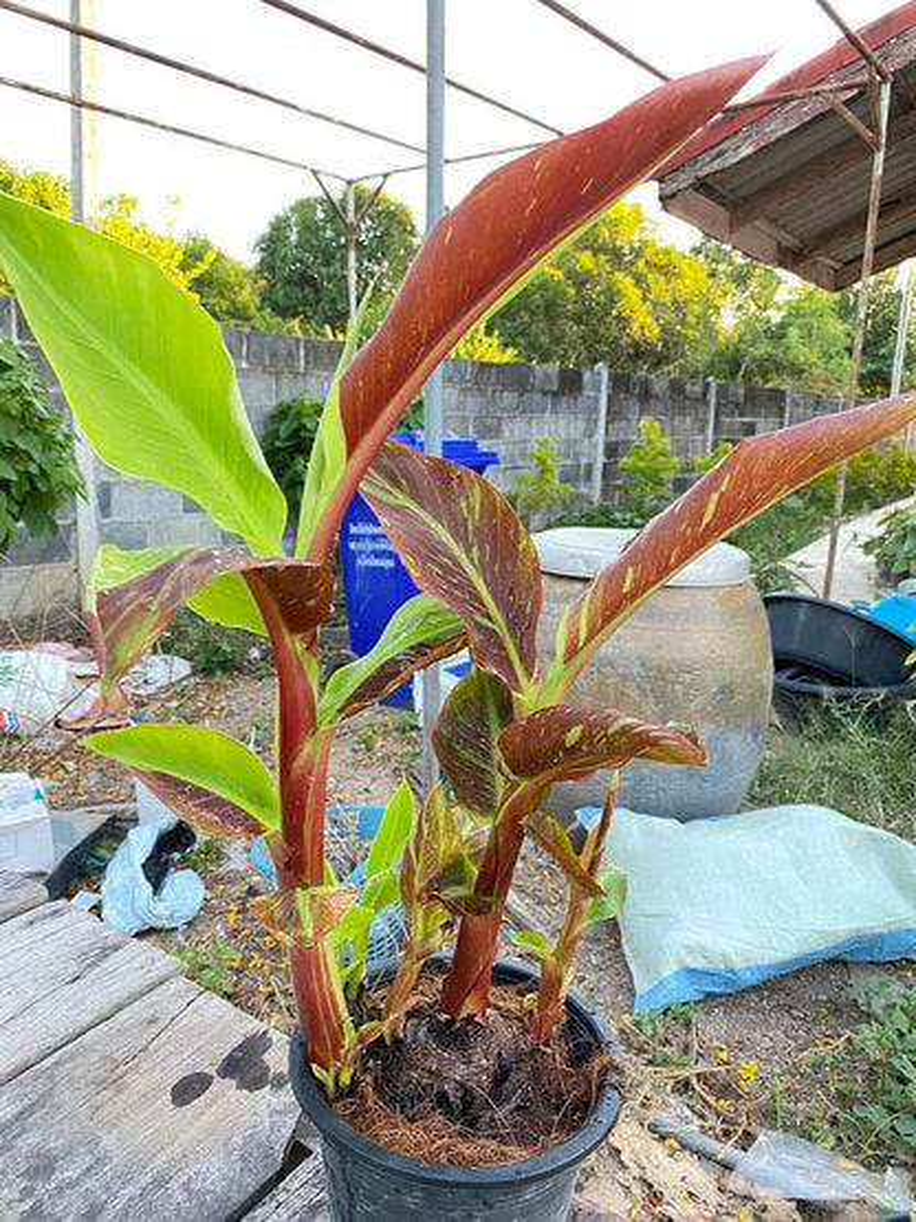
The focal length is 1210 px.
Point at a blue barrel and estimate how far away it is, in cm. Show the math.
Location: (382, 560)
Endpoints: (351, 648), (445, 437)
Size in pixels = sqrt((445 - 351)^2 + (648 - 437)^2) = 231 px
Real size ≈ 75.2 cm
Distance from the camera = focal length * real size / size in pixels = 1210 * 75.2 / 231 = 393.9 cm
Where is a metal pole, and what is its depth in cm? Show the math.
Location: (862, 318)
Endpoints: (826, 595), (884, 80)
Size in pixels = sqrt((884 - 826)^2 + (595 - 80)^2) = 518 px
Real size ≈ 189.0 cm
Distance from the camera = focal length * real size / size in pixels = 1210 * 189.0 / 518 = 441.5 cm
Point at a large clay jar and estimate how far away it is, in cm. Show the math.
Location: (670, 672)
Endpoints: (617, 531), (723, 813)
Size in pixels = sqrt((723 - 617)^2 + (813 - 531)^2) = 301 px
Real size ≈ 70.0 cm
Distance from the camera = focal length * real size / size in pixels = 1210 * 70.0 / 301 = 281.4 cm
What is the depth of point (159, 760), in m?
1.397
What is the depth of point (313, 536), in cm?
134.1
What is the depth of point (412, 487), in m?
1.473
